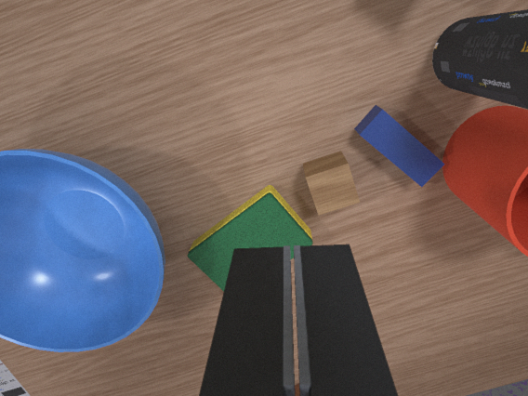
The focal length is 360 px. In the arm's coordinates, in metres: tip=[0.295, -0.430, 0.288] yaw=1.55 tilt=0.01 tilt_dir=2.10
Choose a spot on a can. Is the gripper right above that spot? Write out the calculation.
Can: at (521, 59)
Going straight down, the gripper lands at: (284, 118)
Error right in the image ≈ 0.115 m
Error up in the image ≈ 0.046 m
Image right, in the arm's axes = (cos(yaw), sin(yaw)) = (cos(1.55), sin(1.55)) = (0.021, 1.000)
Image up, in the arm's axes = (-sin(yaw), cos(yaw)) = (-1.000, 0.021)
Move = error right × image right + error up × image up = 0.115 × (0.021, 1.000) + 0.046 × (-1.000, 0.021) = (-0.044, 0.116) m
New position = tip + move = (0.295, -0.430) + (-0.044, 0.116) = (0.251, -0.314) m
Distance to move = √((-0.044)² + 0.116²) = 0.124 m
Lined up (within 0.02 m)? 0.124 ≥ 0.02, so no
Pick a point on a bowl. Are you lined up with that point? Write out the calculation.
Bowl: at (70, 253)
Going straight down, the gripper lands at: (284, 118)
Error right in the image ≈ -0.198 m
Error up in the image ≈ -0.116 m
Image right, in the arm's axes = (cos(yaw), sin(yaw)) = (cos(1.55), sin(1.55)) = (0.021, 1.000)
Image up, in the arm's axes = (-sin(yaw), cos(yaw)) = (-1.000, 0.021)
Move = error right × image right + error up × image up = -0.198 × (0.021, 1.000) + (-0.116) × (-1.000, 0.021) = (0.112, -0.200) m
New position = tip + move = (0.295, -0.430) + (0.112, -0.200) = (0.407, -0.630) m
Distance to move = √(0.112² + (-0.200)²) = 0.229 m
Lined up (within 0.02 m)? 0.229 ≥ 0.02, so no
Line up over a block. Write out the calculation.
Block: at (330, 182)
Going straight down, the gripper lands at: (284, 118)
Error right in the image ≈ 0.034 m
Error up in the image ≈ -0.044 m
Image right, in the arm's axes = (cos(yaw), sin(yaw)) = (cos(1.55), sin(1.55)) = (0.021, 1.000)
Image up, in the arm's axes = (-sin(yaw), cos(yaw)) = (-1.000, 0.021)
Move = error right × image right + error up × image up = 0.034 × (0.021, 1.000) + (-0.044) × (-1.000, 0.021) = (0.045, 0.033) m
New position = tip + move = (0.295, -0.430) + (0.045, 0.033) = (0.340, -0.397) m
Distance to move = √(0.045² + 0.033²) = 0.056 m
Lined up before moving (within 0.02 m)? 0.056 ≥ 0.02, so no
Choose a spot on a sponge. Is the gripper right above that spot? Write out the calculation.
Sponge: at (249, 231)
Going straight down, the gripper lands at: (284, 118)
Error right in the image ≈ -0.032 m
Error up in the image ≈ -0.089 m
Image right, in the arm's axes = (cos(yaw), sin(yaw)) = (cos(1.55), sin(1.55)) = (0.021, 1.000)
Image up, in the arm's axes = (-sin(yaw), cos(yaw)) = (-1.000, 0.021)
Move = error right × image right + error up × image up = -0.032 × (0.021, 1.000) + (-0.089) × (-1.000, 0.021) = (0.088, -0.034) m
New position = tip + move = (0.295, -0.430) + (0.088, -0.034) = (0.383, -0.464) m
Distance to move = √(0.088² + (-0.034)²) = 0.094 m
Lined up (within 0.02 m)? 0.094 ≥ 0.02, so no
